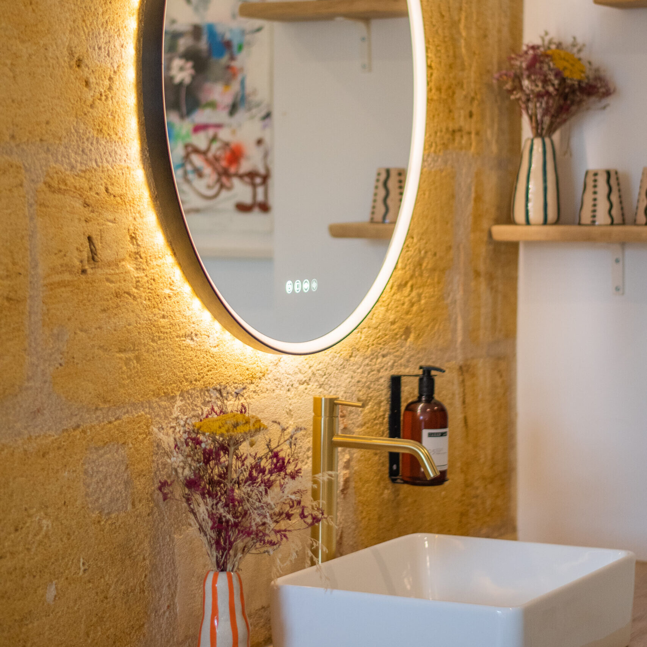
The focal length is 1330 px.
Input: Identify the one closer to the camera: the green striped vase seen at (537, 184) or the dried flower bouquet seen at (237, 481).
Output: the dried flower bouquet
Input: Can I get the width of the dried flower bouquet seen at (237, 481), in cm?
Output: 25.2 centimeters
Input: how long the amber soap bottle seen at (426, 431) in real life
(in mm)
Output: 215 millimeters
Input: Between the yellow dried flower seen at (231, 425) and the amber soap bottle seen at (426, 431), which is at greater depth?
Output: the amber soap bottle
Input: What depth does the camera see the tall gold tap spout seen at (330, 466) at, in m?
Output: 2.207 meters
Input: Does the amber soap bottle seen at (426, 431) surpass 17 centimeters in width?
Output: no
